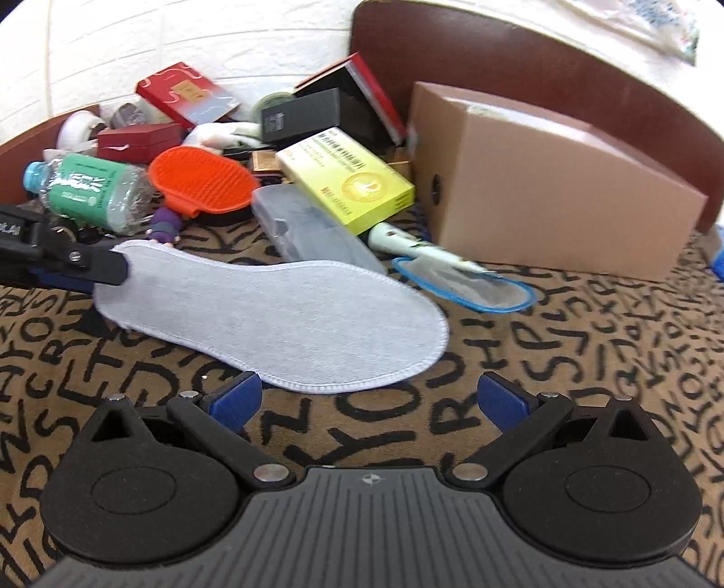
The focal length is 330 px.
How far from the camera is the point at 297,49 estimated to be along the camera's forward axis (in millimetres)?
398

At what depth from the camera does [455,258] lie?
0.227m

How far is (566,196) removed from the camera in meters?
0.230

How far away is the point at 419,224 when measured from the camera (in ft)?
1.013

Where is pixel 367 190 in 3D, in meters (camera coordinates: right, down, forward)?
(-0.004, -0.081, 0.260)

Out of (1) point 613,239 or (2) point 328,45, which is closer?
(1) point 613,239

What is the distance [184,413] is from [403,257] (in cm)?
19.4

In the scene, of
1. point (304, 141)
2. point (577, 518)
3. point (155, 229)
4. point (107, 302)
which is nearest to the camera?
point (577, 518)

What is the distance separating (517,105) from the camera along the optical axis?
1.345 ft

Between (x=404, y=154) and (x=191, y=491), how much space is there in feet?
1.396

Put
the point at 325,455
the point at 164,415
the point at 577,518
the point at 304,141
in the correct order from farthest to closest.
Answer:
1. the point at 304,141
2. the point at 325,455
3. the point at 164,415
4. the point at 577,518

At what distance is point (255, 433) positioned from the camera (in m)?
0.141

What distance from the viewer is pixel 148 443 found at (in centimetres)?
5.6

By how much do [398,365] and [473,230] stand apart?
13.5 cm

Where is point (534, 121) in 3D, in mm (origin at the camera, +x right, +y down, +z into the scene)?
(244, -257, 419)

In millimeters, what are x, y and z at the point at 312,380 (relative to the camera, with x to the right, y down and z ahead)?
(-30, 44, 166)

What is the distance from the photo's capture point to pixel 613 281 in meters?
0.276

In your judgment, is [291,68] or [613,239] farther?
[291,68]

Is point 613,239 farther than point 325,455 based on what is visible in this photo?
Yes

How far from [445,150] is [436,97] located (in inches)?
2.78

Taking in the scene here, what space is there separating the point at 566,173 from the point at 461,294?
0.133 metres

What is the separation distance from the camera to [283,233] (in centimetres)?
24.0

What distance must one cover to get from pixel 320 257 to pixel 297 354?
0.065m
